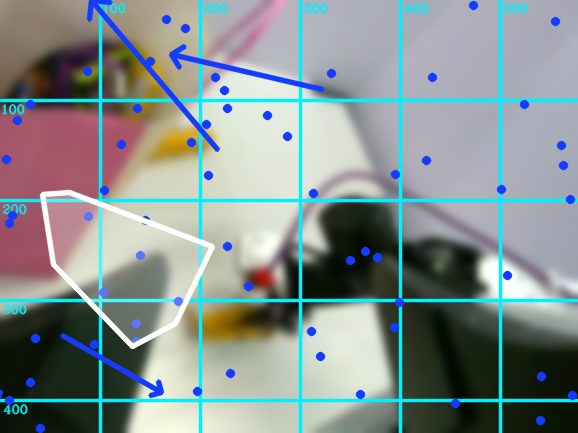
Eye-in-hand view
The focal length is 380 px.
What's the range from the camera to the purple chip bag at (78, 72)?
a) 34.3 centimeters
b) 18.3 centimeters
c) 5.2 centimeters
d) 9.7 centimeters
a
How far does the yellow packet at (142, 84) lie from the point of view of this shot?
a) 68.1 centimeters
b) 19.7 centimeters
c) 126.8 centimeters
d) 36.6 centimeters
d
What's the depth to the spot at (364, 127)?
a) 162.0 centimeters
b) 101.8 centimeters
b
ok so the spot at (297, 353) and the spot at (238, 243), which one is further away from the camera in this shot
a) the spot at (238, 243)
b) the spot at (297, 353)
b
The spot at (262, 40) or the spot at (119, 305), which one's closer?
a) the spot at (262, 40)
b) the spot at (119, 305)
b
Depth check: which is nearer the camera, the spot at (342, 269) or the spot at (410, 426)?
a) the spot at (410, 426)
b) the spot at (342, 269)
a
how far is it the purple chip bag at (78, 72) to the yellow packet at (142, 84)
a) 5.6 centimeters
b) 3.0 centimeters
a
